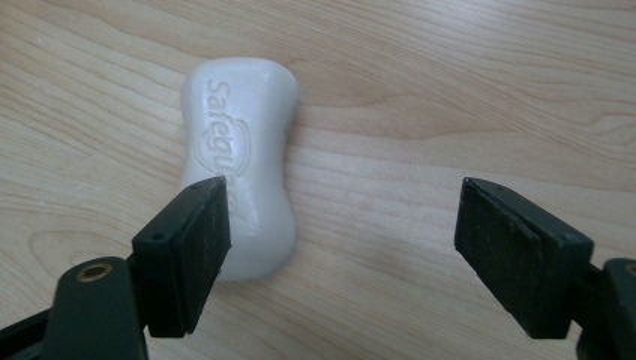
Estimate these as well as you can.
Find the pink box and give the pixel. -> This photo doesn't show any pink box.
